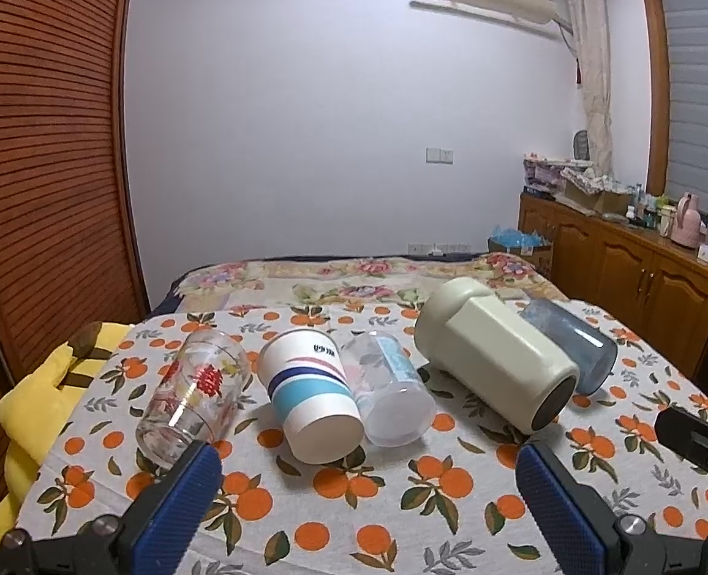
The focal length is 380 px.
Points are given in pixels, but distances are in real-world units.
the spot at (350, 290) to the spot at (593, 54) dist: 2.08 m
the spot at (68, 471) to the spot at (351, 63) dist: 2.18 m
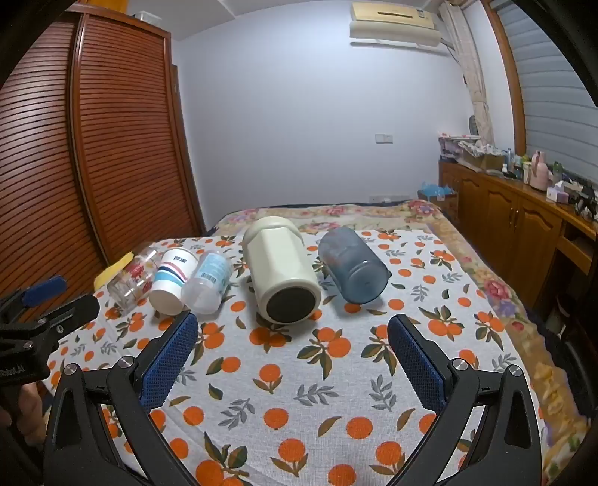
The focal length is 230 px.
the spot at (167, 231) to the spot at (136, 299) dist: 0.92 m
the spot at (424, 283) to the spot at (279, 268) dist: 0.21 m
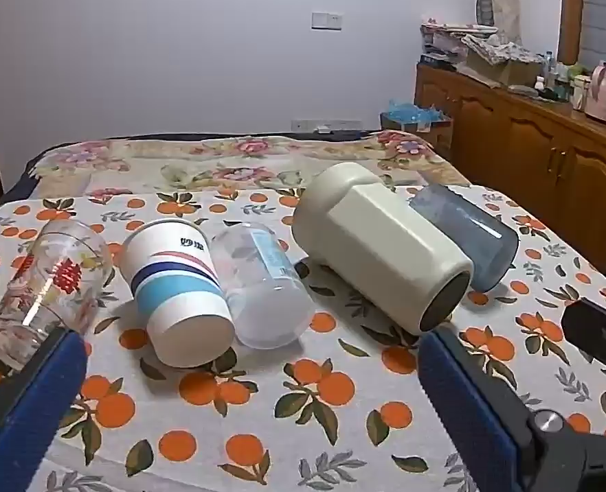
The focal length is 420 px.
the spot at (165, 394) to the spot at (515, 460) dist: 0.22 m
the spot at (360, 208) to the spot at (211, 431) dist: 0.19 m
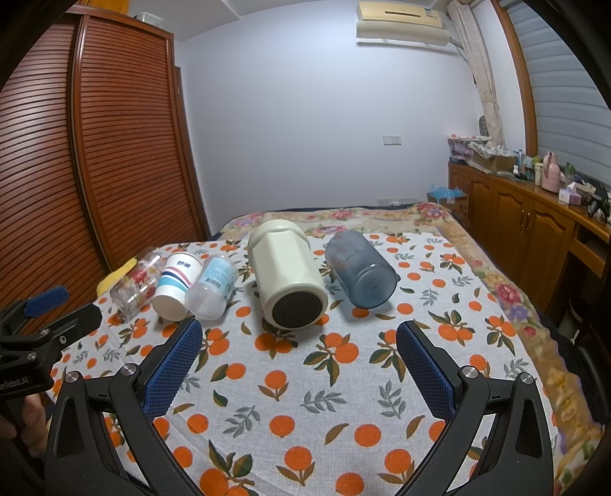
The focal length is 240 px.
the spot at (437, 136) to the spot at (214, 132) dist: 2.14 m
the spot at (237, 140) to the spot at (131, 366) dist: 2.30 m
